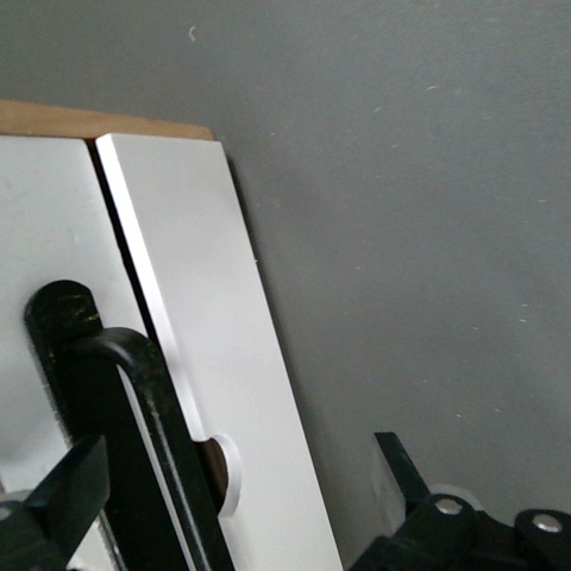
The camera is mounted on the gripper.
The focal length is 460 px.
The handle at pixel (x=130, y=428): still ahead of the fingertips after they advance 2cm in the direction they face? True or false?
False.
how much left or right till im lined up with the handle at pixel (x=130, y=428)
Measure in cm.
Left 4.1cm.
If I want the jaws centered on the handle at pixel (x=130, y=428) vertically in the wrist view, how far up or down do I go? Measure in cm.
Up 1.1cm.
